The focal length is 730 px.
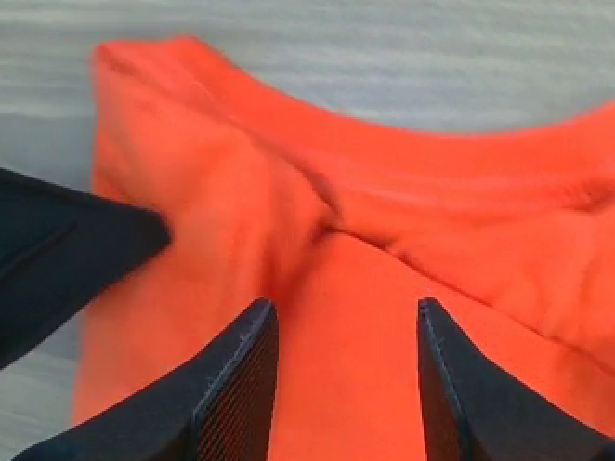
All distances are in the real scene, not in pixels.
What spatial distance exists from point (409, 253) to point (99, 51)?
0.143 meters

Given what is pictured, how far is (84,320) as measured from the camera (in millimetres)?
291

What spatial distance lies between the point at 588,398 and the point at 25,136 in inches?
9.60

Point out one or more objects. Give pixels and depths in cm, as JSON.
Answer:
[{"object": "shirt", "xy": [554, 237], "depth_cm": 23.0}]

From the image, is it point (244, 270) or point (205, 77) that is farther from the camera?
point (205, 77)

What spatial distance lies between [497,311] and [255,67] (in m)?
0.130

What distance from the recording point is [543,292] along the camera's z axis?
232 millimetres

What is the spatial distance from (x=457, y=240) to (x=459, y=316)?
1.02 inches

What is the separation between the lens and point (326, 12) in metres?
0.275

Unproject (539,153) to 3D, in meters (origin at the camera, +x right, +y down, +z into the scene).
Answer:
(0.079, -0.026, 0.241)

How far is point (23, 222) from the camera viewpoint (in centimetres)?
22.9

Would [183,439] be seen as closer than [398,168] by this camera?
Yes

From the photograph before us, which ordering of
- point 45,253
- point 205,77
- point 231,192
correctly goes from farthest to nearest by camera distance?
point 205,77, point 231,192, point 45,253

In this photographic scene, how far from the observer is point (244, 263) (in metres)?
0.245

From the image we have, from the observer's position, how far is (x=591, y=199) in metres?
0.231

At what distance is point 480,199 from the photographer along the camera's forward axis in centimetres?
24.6

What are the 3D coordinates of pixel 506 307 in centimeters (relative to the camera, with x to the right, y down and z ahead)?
(6.6, 2.5, 23.6)

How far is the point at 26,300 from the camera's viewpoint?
226 millimetres
